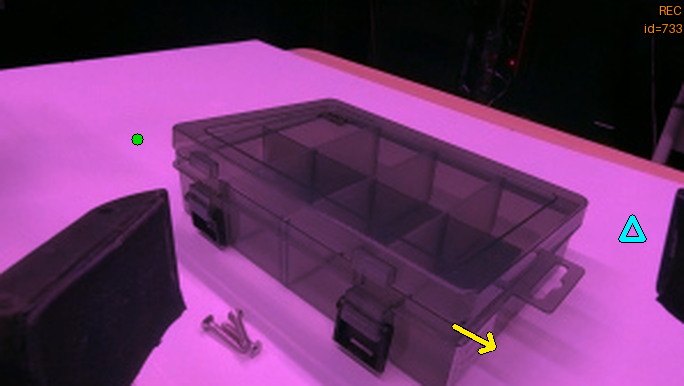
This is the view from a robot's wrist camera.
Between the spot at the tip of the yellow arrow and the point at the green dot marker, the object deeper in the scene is the point at the green dot marker.
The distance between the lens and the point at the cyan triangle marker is 12.9in.
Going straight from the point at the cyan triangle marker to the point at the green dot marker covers 14.7in.
